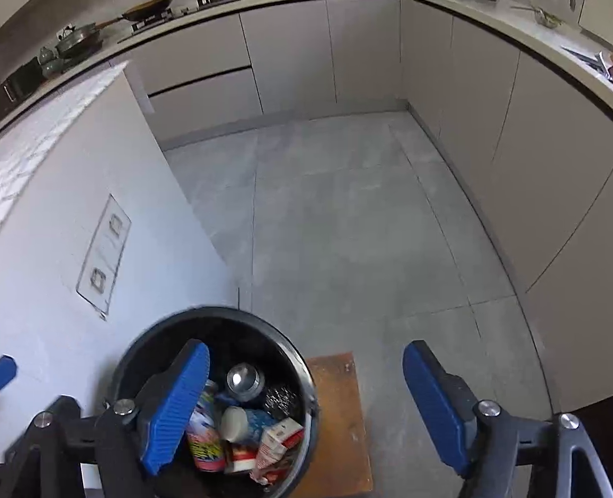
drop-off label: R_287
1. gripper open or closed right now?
The gripper is open, with its two fingers well apart.
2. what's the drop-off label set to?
The drop-off label is R_287.
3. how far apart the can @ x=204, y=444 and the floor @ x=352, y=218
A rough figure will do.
It comes to 103 centimetres.
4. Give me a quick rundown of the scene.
It's a kitchen with a grey tiled floor, pale cabinets along the back and right, and cookware on the counter at the upper left. A round black container holding cans and other mixed items sits in the foreground by a white wall with a socket panel. Two blue-padded gripper fingers are at the bottom of the view.
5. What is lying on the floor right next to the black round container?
A flat brown board is lying on the floor next to it.
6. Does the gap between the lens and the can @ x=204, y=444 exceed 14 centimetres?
yes
